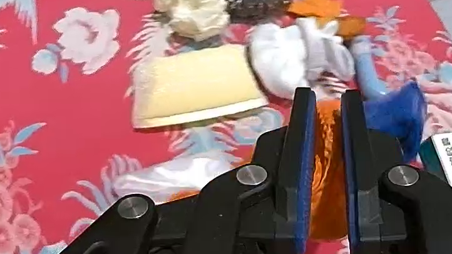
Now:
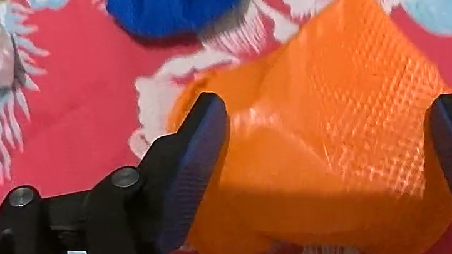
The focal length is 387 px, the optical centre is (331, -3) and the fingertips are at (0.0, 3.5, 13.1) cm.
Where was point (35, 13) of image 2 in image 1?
[241, 147]
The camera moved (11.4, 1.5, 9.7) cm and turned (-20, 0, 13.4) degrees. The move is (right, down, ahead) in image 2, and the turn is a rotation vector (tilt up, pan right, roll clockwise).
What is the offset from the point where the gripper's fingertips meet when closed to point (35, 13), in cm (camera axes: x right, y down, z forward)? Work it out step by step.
In image 1: (241, 147)
Lens distortion: too large to triangulate
Estimated depth ≈ 16.2 cm
Right of the camera ≈ -15.7 cm
Down from the camera ≈ 0.8 cm
Offset = (right, down, depth) − fingertips = (-15.7, 0.8, 16.2) − (0.0, 3.5, 13.1) = (-15.7, -2.7, 3.1) cm
If I closed now, would that point be between the fingertips? no
